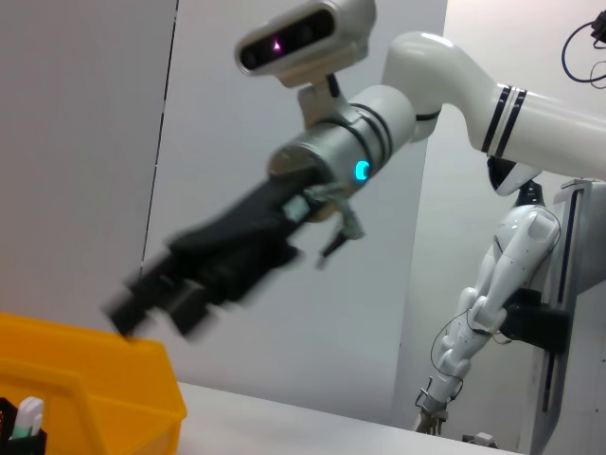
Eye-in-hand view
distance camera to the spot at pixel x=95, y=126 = 85.4 centimeters.
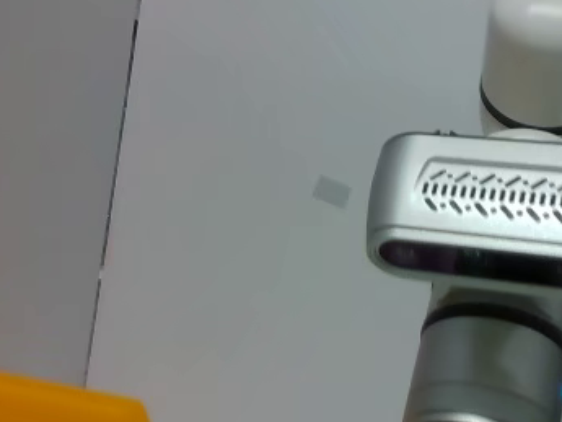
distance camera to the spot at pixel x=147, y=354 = 87.1 centimeters.
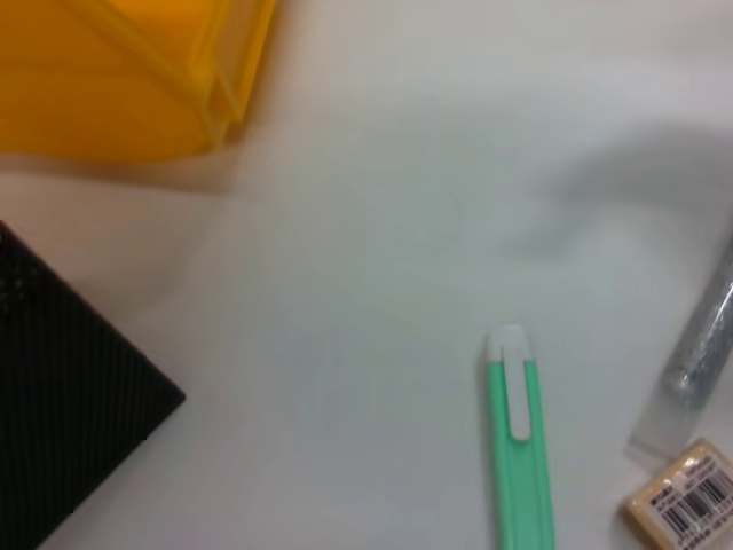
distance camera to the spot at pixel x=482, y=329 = 23.6 centimeters.
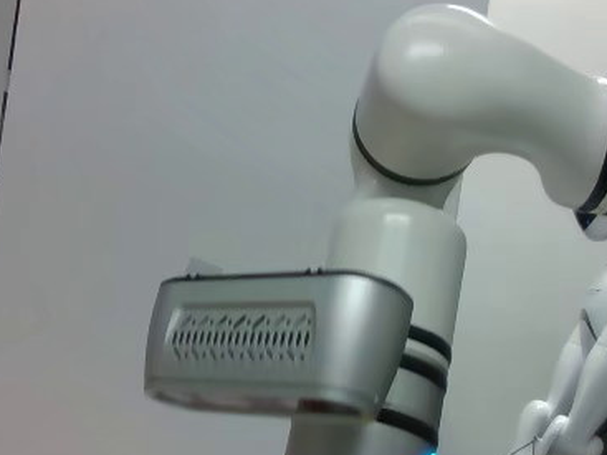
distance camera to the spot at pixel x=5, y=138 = 85.6 centimeters.
